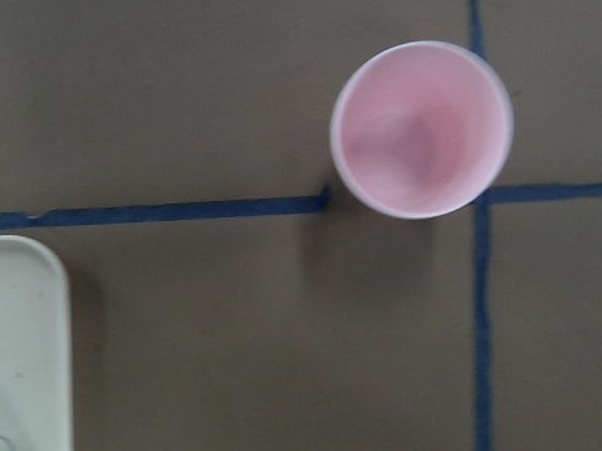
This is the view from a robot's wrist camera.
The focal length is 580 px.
In camera coordinates, the pink cup near 424,128 has a depth of 34 centimetres.
distance from the pink cup near 424,128 to the spot at pixel 58,74 is roughly 22 centimetres
The photo places the spot at pixel 220,381 at a depth of 34 centimetres.
From the viewpoint of this photo, the spot at pixel 441,40 is 34 centimetres away.
The estimated depth of the spot at pixel 303,170 from the camera is 34 centimetres.
distance from the spot at pixel 282,217 to the spot at pixel 571,236 is roughly 17 centimetres
